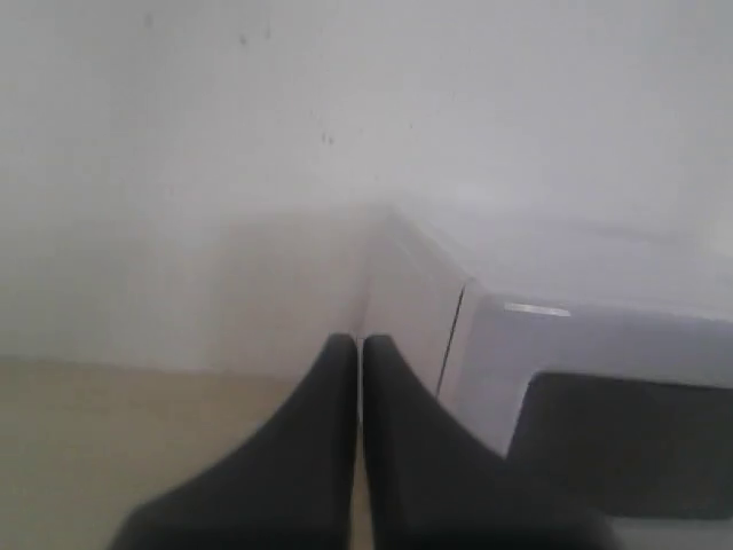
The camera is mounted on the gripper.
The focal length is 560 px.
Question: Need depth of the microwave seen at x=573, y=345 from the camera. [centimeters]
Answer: 38

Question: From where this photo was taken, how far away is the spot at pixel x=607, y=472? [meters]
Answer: 0.43

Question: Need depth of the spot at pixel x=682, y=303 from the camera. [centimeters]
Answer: 42

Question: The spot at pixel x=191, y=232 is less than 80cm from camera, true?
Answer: Yes

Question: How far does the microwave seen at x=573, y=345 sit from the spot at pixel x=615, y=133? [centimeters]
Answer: 39

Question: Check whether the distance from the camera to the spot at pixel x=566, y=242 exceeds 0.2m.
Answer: Yes

